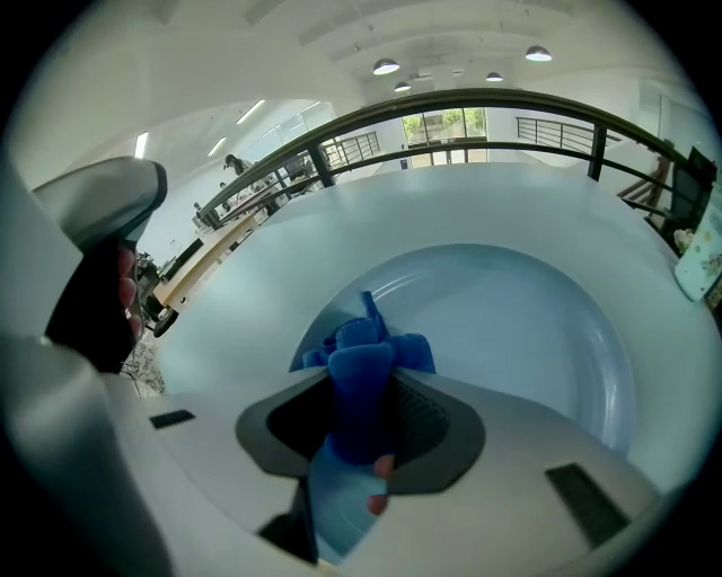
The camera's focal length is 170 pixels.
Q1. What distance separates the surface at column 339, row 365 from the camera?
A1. Looks like 3.4 inches.

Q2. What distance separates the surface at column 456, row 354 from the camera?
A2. Looks like 4.6 inches.

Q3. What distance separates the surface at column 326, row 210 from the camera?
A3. Looks like 17.8 inches.

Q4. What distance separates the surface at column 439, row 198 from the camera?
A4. Looks like 12.2 inches.

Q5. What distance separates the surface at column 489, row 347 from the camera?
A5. Looks like 4.3 inches.

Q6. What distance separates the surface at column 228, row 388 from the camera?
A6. Looks like 6.0 inches.

